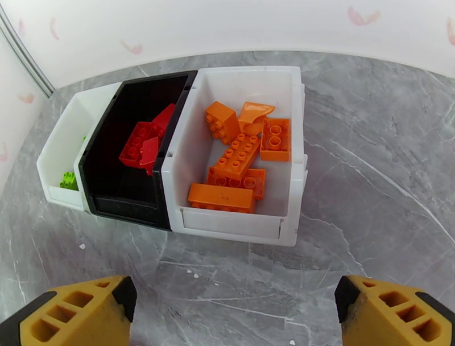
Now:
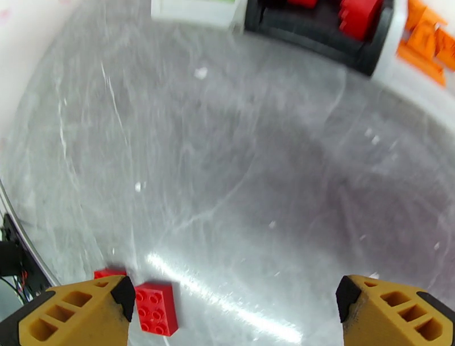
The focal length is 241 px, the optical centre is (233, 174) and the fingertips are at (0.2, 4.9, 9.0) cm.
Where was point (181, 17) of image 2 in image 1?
[60, 202]
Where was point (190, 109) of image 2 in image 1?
[80, 274]
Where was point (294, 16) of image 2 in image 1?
[112, 197]
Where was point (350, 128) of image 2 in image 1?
[174, 271]
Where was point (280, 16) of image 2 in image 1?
[104, 199]
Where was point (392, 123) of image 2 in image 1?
[209, 256]
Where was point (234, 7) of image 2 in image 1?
[80, 195]
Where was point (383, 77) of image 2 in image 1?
[178, 229]
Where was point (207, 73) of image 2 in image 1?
[85, 246]
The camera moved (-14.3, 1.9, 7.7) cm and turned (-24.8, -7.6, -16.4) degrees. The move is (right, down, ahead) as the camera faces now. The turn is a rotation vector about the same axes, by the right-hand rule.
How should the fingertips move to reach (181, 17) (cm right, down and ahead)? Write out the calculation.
In image 1: (60, 202)
Lens distortion: too large to triangulate
Depth ≈ 20.5 cm
Right of the camera ≈ -5.6 cm
Down from the camera ≈ -16.4 cm
From the fingertips = (right, down, depth) − fingertips = (-5.6, -16.4, 20.5) − (0.2, 4.9, 9.0) = (-5.8, -21.3, 11.5) cm
If I closed now, would that point be between the fingertips? no
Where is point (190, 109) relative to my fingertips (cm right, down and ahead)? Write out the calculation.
In image 1: (80, 274)
Lens distortion: too large to triangulate
Depth ≈ 21.9 cm
Right of the camera ≈ -4.1 cm
Down from the camera ≈ -6.1 cm
From the fingertips = (right, down, depth) − fingertips = (-4.1, -6.1, 21.9) − (0.2, 4.9, 9.0) = (-4.3, -11.0, 12.9) cm
If I closed now, would that point be between the fingertips? no
